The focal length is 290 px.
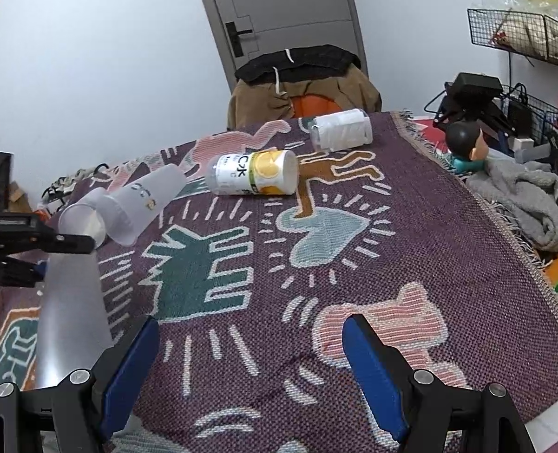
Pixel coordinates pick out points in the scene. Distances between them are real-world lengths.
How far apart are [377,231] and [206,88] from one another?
1665 millimetres

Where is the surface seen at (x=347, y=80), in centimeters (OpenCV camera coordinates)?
(26.4, -53.9, 94.1)

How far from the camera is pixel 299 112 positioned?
3.591 ft

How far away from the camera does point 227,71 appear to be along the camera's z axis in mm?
1563

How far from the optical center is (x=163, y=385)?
0.663 feet

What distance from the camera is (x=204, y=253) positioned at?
33.7 centimetres

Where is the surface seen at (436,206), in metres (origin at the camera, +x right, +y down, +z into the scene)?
(0.195, -0.027, 0.314)

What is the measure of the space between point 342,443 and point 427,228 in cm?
23.5

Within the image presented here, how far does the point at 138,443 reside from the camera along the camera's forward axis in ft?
0.517

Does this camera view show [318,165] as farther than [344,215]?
Yes

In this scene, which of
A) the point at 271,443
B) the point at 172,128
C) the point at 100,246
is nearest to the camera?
the point at 271,443

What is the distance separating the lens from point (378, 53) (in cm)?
135.5

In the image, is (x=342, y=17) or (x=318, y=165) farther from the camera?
(x=342, y=17)

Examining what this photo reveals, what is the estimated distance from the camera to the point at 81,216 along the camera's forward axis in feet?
1.235

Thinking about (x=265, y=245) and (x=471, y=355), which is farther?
(x=265, y=245)

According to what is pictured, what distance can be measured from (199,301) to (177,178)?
0.845 feet

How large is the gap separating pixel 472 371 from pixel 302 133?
1.654 ft

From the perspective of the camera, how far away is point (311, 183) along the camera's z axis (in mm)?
418

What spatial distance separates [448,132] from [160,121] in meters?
1.779

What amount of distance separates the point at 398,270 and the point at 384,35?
4.819ft

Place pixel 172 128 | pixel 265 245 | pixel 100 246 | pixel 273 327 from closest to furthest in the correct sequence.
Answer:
pixel 273 327
pixel 265 245
pixel 100 246
pixel 172 128

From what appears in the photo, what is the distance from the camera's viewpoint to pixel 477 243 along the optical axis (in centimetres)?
25.0

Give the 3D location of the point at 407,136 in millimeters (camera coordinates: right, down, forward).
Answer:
(252, -175, 498)
